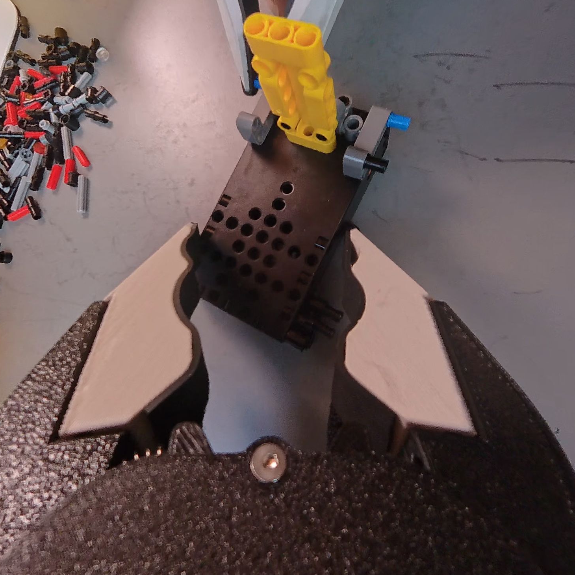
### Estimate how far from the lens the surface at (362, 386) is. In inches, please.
2.8 inches.

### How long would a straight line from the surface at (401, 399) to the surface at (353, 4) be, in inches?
8.0 inches.

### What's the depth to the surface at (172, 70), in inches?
7.3 inches.

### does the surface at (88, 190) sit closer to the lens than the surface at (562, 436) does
Nope.

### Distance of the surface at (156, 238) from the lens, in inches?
6.9 inches.

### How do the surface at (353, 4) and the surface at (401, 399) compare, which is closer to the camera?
The surface at (401, 399).

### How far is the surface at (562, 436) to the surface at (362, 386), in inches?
4.4 inches.

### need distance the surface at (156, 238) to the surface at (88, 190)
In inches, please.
2.4 inches.

